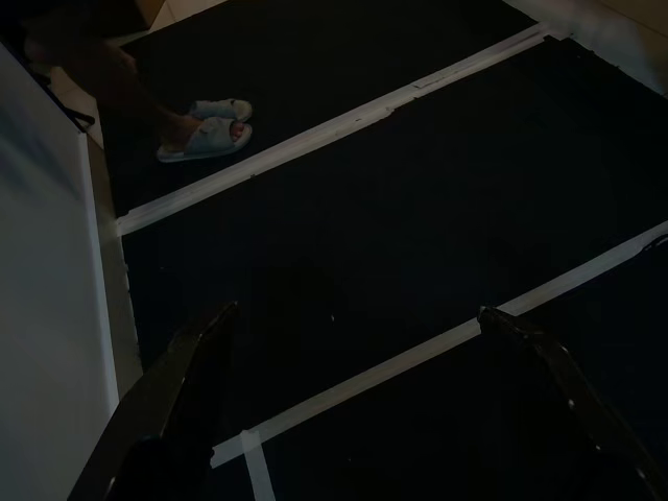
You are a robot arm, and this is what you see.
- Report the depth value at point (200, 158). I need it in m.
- about 0.764 meters
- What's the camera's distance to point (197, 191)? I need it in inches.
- about 28.4 inches
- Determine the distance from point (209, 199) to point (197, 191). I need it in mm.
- about 38 millimeters
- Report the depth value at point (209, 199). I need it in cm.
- about 70.0 centimeters
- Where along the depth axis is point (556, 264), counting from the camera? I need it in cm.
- about 47.8 centimeters
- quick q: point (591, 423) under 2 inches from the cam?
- no
